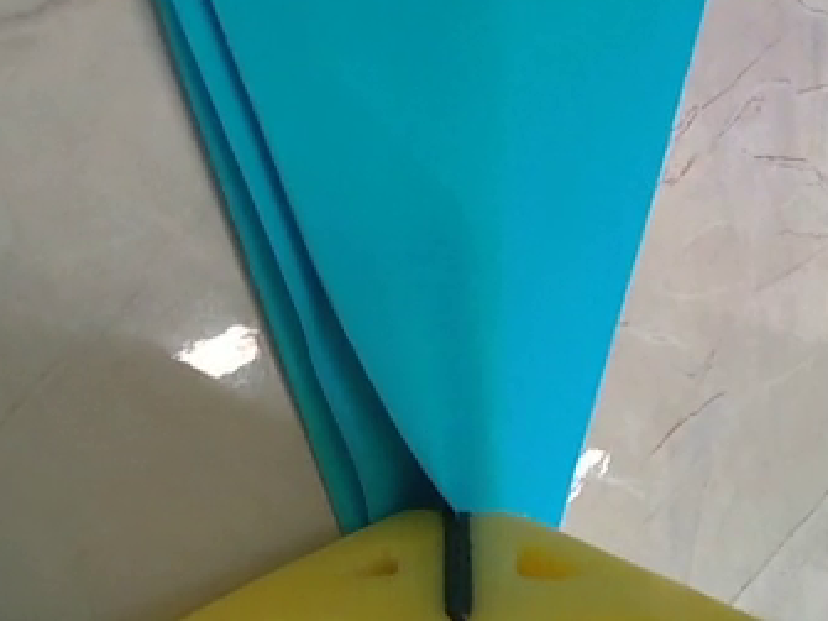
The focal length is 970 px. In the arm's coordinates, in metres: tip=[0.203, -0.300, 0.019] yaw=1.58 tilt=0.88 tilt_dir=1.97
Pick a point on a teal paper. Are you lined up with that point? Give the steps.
Teal paper: pixel (431, 28)
Spot straight below the gripper: (425, 554)
Gap right in the picture ≈ -0.002 m
Gap up in the picture ≈ 0.051 m
Picture right, in the arm's axes = (cos(yaw), sin(yaw)) = (cos(1.58), sin(1.58)) = (-0.009, 1.000)
Picture up, in the arm's axes = (-sin(yaw), cos(yaw)) = (-1.000, -0.009)
Move = gap right × picture right + gap up × picture up = -0.002 × (-0.009, 1.000) + 0.051 × (-1.000, -0.009) = (-0.051, -0.002) m
New position = tip + move = (0.203, -0.300) + (-0.051, -0.002) = (0.152, -0.302) m
Length of the move = √((-0.051)² + (-0.002)²) = 0.051 m
Lined up (within 0.02 m)? 0.051 ≥ 0.02, so no
